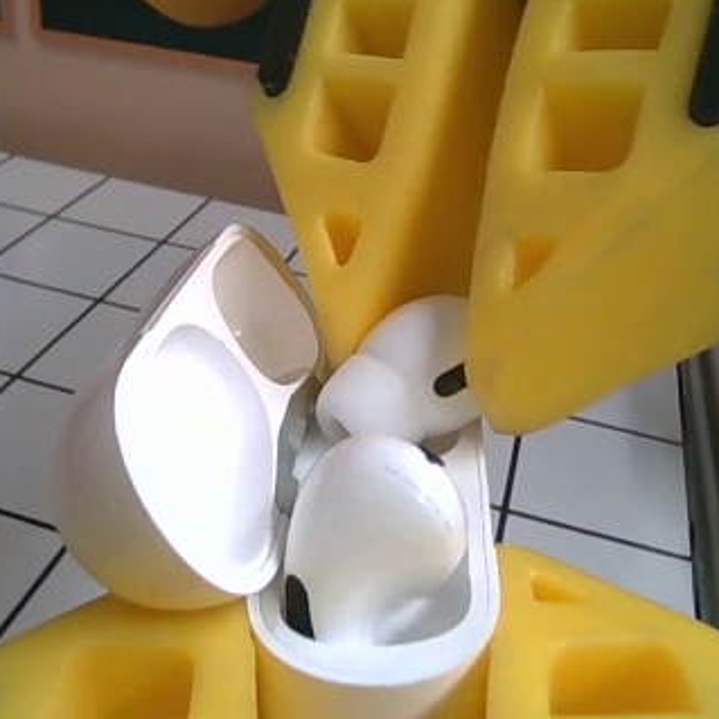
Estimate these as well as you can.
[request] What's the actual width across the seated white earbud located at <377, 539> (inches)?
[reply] 0.6 in
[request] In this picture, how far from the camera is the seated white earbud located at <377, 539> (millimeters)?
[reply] 74 mm
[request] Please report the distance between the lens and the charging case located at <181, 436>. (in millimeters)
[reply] 74 mm
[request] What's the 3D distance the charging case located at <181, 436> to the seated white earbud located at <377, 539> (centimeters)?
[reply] 1.8 cm
